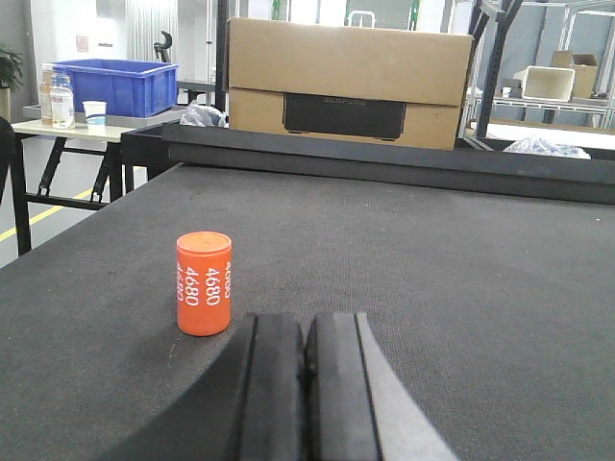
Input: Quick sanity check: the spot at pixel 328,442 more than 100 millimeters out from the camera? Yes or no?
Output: no
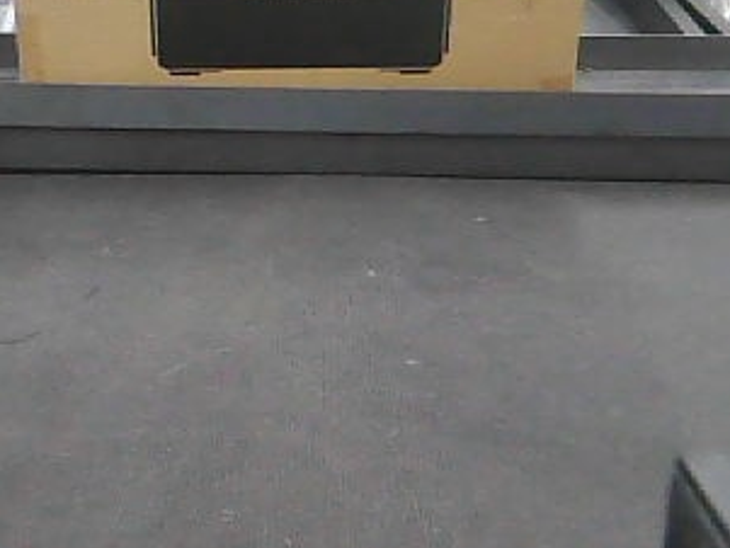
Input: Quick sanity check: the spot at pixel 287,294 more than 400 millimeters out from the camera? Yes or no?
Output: yes
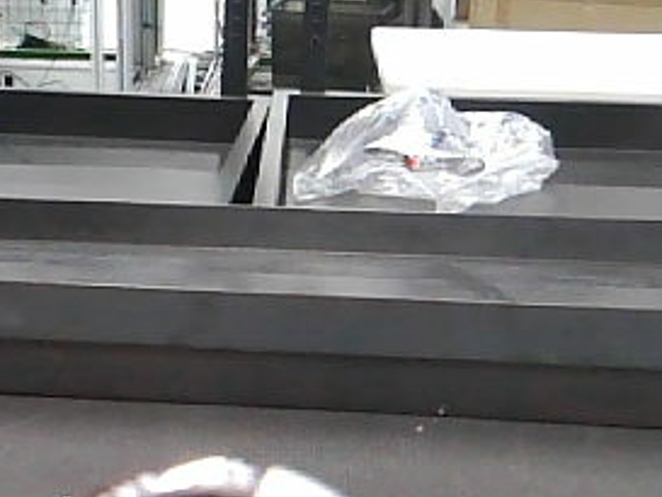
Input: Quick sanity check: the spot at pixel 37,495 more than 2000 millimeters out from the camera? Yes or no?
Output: no
